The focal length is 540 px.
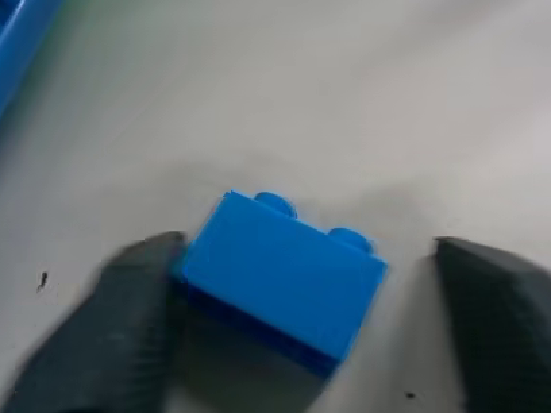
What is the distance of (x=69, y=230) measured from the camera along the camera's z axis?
0.10 meters

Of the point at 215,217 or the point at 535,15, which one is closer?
the point at 215,217

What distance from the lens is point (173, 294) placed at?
87mm

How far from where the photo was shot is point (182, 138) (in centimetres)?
11.6

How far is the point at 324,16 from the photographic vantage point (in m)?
0.13

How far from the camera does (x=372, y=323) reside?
9.9 cm

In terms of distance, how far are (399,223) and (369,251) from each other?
0.01 m

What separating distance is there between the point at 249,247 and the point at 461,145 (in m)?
0.05

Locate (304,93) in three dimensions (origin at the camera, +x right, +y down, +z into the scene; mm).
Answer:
(7, -26, 122)

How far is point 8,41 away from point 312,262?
0.07m

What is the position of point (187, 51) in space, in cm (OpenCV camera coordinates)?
(-2.1, -3.7, 12.7)

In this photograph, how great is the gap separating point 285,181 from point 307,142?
0.01 metres

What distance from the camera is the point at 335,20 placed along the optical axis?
0.435 feet

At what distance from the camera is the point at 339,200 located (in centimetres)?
10.8

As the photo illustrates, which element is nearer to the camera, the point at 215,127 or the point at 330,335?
the point at 330,335

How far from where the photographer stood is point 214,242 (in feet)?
0.29

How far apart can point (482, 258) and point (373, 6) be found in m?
0.07

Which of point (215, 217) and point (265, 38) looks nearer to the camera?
point (215, 217)

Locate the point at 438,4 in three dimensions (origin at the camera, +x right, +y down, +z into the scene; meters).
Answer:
(0.041, -0.051, 0.134)

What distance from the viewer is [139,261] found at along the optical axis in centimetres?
8.8
